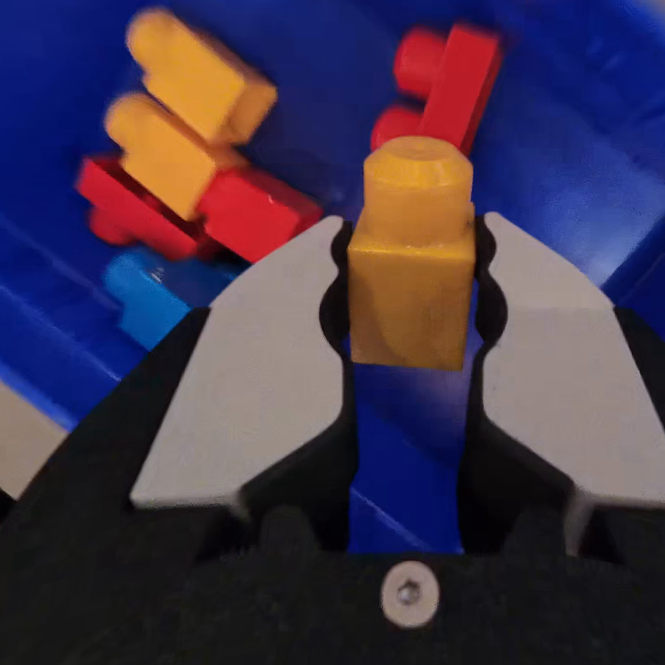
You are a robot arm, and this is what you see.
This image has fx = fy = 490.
| the point at x=255, y=66 camera depth (centimetres) | 22.4 |
| closer to viewer the point at x=460, y=37 vs the point at x=29, y=376 | point at x=460, y=37 |
| sensor-to-point at x=177, y=2 distance (centimetres) | 22.4 |
| more distant of the point at x=349, y=186 / the point at x=502, y=239 | point at x=349, y=186 |
| the point at x=162, y=279 depth value (centimetres) | 21.7 |
